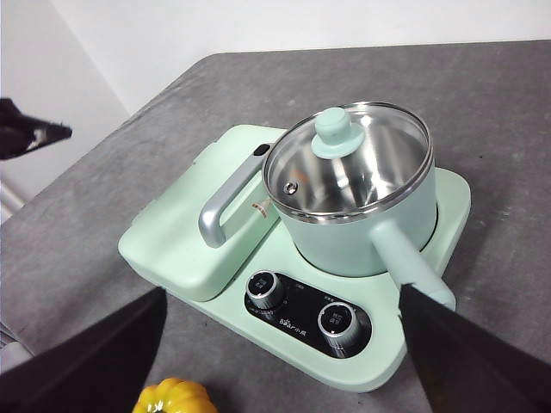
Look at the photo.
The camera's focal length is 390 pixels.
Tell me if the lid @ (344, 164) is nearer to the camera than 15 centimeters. No
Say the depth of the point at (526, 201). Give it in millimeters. 426 millimeters
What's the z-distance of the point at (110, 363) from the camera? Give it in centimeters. 8.9 centimeters
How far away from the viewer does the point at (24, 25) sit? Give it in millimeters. 1209 millimeters
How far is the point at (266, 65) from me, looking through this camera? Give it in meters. 0.887 meters
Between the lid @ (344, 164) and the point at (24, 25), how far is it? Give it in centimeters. 132.9 centimeters
